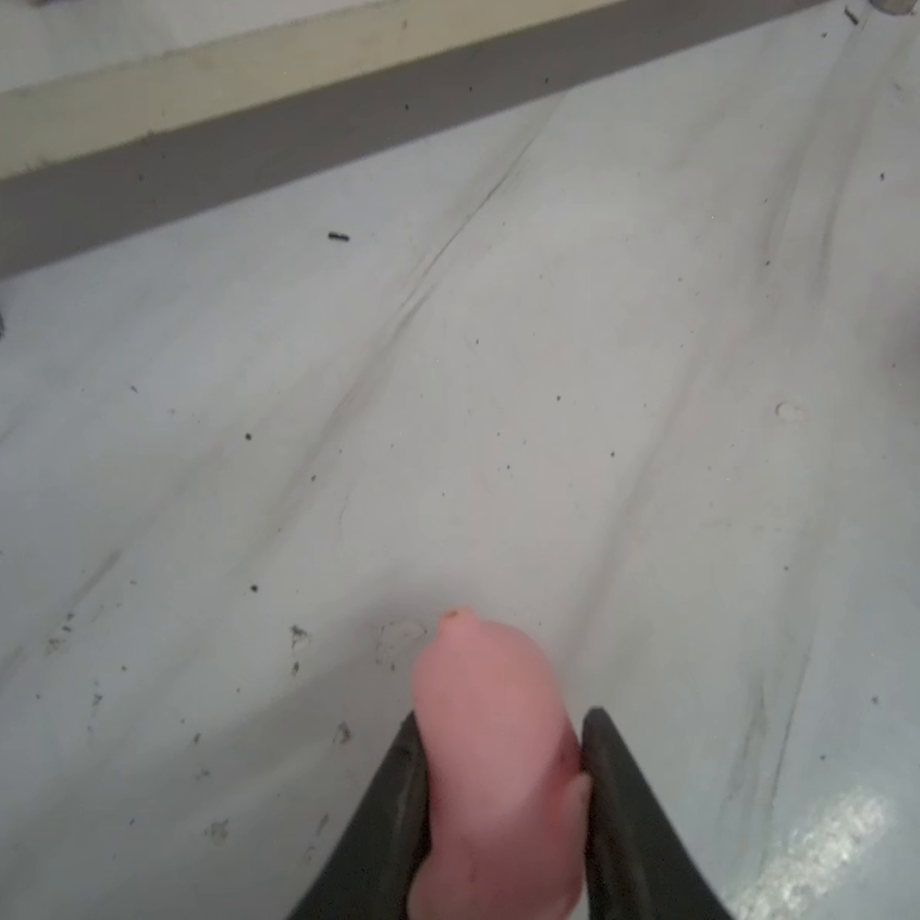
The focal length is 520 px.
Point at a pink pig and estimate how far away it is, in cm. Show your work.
Pixel: (509, 783)
Endpoints: (427, 764), (578, 767)
Size in the image = sqrt((578 - 427)^2 + (767 - 764)^2) = 151 px
Actual size ≈ 2.4 cm
Distance = focal length * actual size / size in the image = 520 * 2.4 / 151 = 8.3 cm
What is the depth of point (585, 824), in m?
0.080
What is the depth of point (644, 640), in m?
0.135
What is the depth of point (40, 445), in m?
0.148
